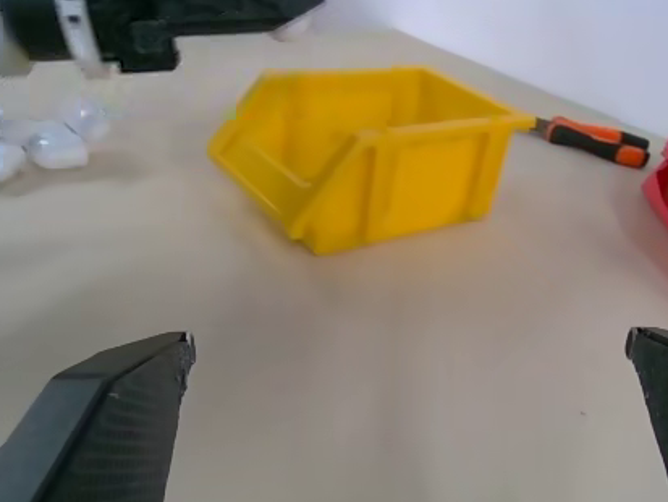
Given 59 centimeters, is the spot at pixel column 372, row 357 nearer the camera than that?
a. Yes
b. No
a.
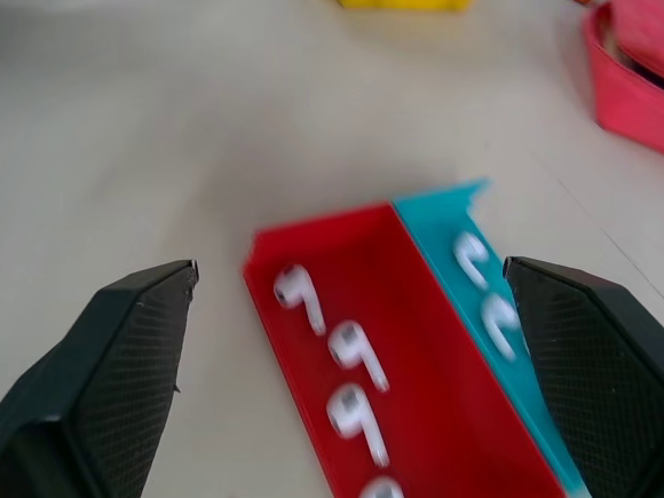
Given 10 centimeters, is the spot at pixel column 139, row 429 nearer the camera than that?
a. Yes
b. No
a.
